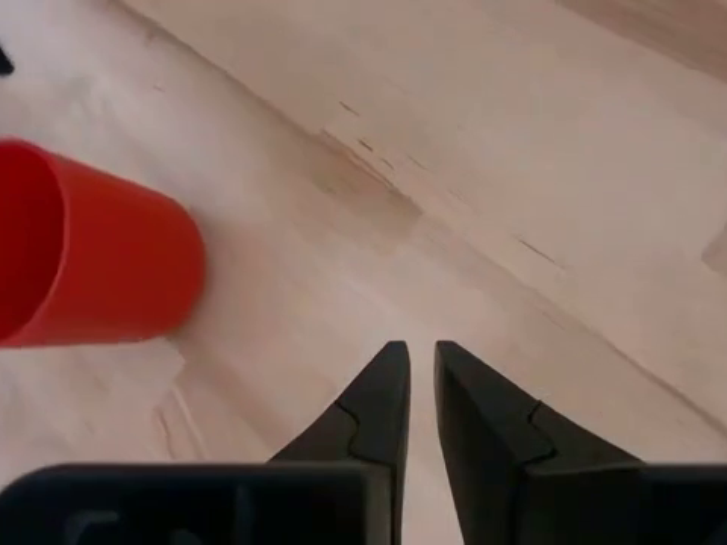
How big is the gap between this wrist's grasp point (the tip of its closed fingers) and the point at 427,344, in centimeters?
11.8

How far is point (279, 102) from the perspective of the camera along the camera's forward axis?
0.271 meters

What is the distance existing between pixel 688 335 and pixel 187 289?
9.01 inches

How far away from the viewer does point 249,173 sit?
0.273 meters

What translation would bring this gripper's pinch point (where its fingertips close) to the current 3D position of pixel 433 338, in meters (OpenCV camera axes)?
(0.017, 0.011, 0.116)

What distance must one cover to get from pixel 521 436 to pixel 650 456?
15.9 cm

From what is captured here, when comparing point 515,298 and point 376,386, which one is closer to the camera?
point 376,386

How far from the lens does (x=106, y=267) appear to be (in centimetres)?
20.8

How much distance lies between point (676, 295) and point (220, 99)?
0.252m

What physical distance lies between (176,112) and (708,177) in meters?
0.276

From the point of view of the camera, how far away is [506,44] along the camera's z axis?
0.229 m

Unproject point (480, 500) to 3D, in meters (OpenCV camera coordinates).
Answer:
(0.019, 0.036, 0.077)

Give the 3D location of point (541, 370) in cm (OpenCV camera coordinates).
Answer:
(7.5, 4.1, 20.5)

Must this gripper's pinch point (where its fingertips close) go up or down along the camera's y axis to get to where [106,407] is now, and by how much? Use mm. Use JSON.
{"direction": "down", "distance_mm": 59}

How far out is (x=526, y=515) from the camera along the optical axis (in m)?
0.060

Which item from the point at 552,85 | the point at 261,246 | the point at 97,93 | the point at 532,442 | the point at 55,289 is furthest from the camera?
the point at 97,93

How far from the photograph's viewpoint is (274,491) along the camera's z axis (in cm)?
3.6

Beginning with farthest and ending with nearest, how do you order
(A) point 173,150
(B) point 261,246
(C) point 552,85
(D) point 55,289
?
1. (A) point 173,150
2. (B) point 261,246
3. (C) point 552,85
4. (D) point 55,289

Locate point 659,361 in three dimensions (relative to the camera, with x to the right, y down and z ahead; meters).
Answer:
(0.117, 0.035, 0.190)

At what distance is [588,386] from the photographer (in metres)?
0.198

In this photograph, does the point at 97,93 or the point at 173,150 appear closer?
the point at 173,150

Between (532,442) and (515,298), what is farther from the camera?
(515,298)

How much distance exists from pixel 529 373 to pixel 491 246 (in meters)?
0.058

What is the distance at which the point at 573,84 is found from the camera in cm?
21.6

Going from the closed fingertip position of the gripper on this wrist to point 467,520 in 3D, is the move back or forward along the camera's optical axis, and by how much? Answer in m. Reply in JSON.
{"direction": "back", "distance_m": 0.024}

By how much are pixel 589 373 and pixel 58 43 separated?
389mm

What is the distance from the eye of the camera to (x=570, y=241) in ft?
0.682
